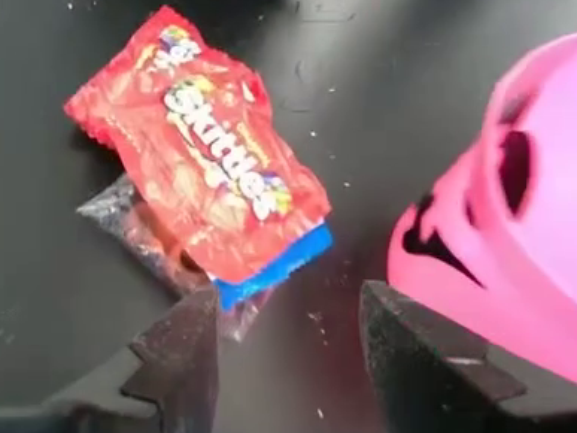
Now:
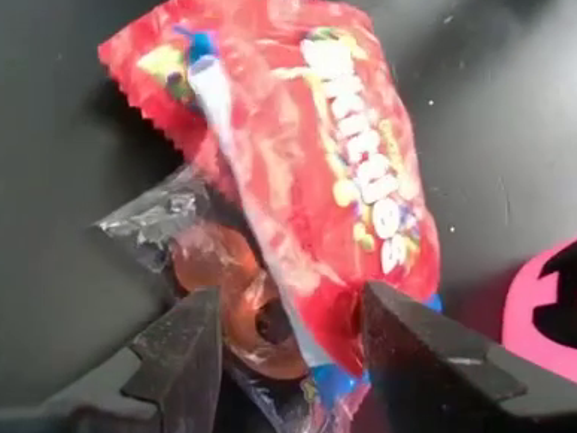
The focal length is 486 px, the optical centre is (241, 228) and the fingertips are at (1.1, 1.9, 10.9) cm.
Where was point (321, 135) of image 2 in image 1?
[187, 148]
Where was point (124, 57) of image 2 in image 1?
[81, 108]
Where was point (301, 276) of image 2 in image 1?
[195, 234]
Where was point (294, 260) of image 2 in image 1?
[188, 226]
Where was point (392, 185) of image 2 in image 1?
[253, 162]
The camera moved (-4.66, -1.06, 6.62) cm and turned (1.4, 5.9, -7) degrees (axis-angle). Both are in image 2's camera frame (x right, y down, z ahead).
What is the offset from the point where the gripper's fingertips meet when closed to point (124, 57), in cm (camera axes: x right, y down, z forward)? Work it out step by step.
In image 1: (81, 108)
Lens distortion: small
Without the rotation = (81, 108) rotated by (-1.4, -5.9, 7) degrees = (41, 94)
Disparity in x = 41 - 124 = -83 px
Pixels from centre = 41 - 241 = -200 px
Depth = (focal length * move right - pixels from centre * move ahead) / disparity = (486 * (-4.66) - (-200) * 6.62) / (-83) = (-2264.76 - (-1324)) / (-83) = -940.76 / (-83) = 11.3 cm
Right of the camera = (x - centre x) * depth / focal length = (124 - 241) * 11.3 / 486 = -2.7 cm
Down from the camera = (y - centre y) * depth / focal length = (57 - 228) * 11.3 / 486 = -4.0 cm
From the fingertips = (right, down, depth) - fingertips = (-2.7, -4.0, 11.3) - (1.1, 1.9, 10.9) = (-3.8, -5.9, 0.4) cm
Between the fingers? no
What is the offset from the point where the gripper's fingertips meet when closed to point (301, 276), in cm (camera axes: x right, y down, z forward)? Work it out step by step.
In image 1: (195, 234)
Lens distortion: small
Without the rotation = (195, 234) rotated by (-1.4, -5.9, 7) degrees = (143, 237)
Disparity in x = 143 - 301 = -158 px
Pixels from centre = 143 - 241 = -98 px
Depth = (focal length * move right - pixels from centre * move ahead) / disparity = (486 * (-4.66) - (-98) * 6.62) / (-158) = (-2264.76 - (-648.76)) / (-158) = -1616 / (-158) = 10.2 cm
Right of the camera = (x - centre x) * depth / focal length = (301 - 241) * 10.2 / 486 = 1.3 cm
Down from the camera = (y - centre y) * depth / focal length = (276 - 228) * 10.2 / 486 = 1.0 cm
From the fingertips = (right, down, depth) - fingertips = (1.3, 1.0, 10.2) - (1.1, 1.9, 10.9) = (0.2, -0.9, -0.7) cm
Between the fingers? maybe
